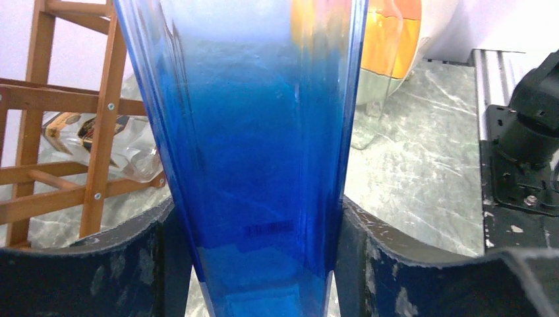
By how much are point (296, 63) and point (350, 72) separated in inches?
0.65

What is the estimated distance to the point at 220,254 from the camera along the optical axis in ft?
0.349

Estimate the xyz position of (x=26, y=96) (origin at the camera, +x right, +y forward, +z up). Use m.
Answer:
(-0.220, 0.244, 0.056)

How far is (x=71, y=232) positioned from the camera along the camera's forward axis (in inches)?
15.53

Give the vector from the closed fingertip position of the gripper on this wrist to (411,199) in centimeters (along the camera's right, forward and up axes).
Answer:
(18.3, 22.9, -3.5)

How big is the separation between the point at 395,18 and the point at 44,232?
551 mm

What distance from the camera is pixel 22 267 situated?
0.124 ft

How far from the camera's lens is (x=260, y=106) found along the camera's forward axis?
83 mm

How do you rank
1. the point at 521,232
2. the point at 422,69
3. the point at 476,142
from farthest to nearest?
the point at 422,69 > the point at 476,142 > the point at 521,232

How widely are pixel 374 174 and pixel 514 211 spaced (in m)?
0.173

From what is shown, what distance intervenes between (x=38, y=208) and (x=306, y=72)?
1.053 feet

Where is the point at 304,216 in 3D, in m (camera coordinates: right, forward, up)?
(0.009, 0.103, -0.020)

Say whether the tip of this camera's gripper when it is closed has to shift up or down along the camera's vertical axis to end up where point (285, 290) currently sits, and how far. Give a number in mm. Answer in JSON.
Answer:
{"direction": "down", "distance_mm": 37}

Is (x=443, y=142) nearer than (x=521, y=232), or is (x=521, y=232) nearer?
(x=521, y=232)

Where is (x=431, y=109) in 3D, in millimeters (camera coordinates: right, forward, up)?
(263, 487, 88)

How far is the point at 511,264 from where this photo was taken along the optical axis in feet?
0.108

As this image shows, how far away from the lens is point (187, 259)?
0.302 feet

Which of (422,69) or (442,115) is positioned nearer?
(442,115)

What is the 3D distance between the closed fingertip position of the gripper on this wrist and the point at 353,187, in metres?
0.275

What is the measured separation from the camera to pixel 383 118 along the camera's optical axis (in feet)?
1.586

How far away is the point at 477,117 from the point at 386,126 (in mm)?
152

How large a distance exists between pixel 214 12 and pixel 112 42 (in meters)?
0.294

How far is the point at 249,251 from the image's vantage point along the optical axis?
10.7 centimetres

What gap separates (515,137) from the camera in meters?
0.373

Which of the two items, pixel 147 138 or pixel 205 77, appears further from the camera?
pixel 147 138

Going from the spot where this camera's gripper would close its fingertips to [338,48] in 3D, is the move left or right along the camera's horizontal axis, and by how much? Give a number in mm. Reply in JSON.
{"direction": "right", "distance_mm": 23}

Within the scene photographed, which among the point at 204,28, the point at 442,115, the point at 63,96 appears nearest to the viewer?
the point at 204,28
